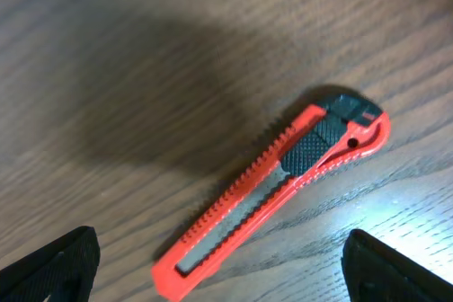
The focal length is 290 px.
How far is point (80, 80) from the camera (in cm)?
16.6
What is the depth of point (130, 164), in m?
0.17
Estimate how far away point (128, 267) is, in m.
0.17
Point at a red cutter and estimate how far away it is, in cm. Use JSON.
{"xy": [339, 131], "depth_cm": 13.5}
